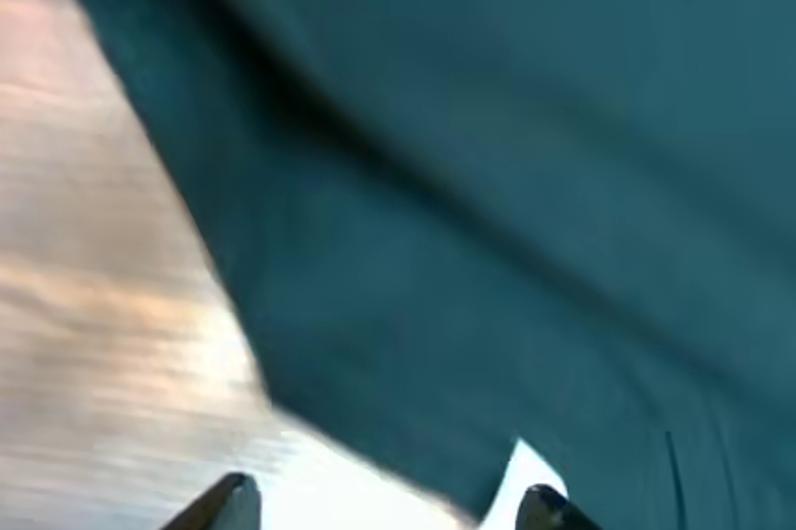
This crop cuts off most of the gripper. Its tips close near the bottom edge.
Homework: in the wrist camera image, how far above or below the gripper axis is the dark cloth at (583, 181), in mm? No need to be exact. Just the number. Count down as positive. -15
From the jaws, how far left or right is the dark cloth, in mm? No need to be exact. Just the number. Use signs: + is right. 66
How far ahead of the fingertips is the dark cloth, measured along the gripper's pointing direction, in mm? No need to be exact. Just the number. 133
